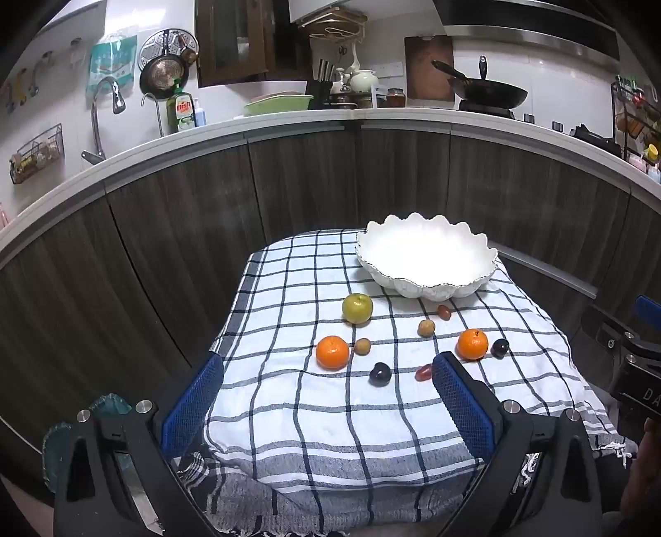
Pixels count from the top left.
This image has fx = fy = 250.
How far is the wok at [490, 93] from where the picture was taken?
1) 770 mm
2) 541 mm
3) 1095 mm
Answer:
2
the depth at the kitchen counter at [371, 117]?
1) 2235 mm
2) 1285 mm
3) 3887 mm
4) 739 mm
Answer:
4
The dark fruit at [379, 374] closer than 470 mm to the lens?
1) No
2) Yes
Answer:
2
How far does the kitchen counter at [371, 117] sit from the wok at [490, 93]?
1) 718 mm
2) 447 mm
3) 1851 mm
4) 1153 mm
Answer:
2
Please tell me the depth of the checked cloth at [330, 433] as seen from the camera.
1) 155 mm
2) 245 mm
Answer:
2
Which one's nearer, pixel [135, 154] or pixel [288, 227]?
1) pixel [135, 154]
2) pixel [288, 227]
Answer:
1
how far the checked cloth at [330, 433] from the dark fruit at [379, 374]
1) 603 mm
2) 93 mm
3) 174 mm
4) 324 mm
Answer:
2
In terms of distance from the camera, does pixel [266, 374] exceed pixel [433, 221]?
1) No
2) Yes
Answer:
1
